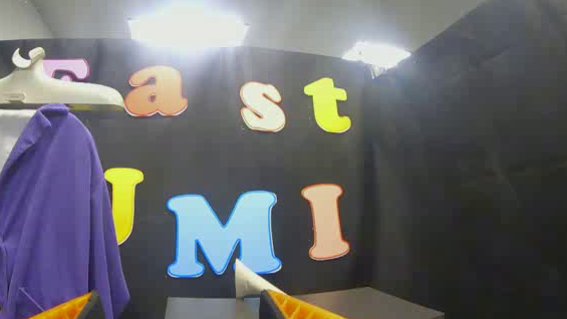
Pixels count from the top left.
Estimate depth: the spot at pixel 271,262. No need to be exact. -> 40 inches, roughly.
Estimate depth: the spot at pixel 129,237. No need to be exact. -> 34 inches, roughly.
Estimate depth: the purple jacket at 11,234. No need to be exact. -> 13 inches, roughly.
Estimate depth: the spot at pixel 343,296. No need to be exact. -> 29 inches, roughly.
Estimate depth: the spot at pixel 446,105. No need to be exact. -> 43 inches, roughly.
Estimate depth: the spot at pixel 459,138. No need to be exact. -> 40 inches, roughly.
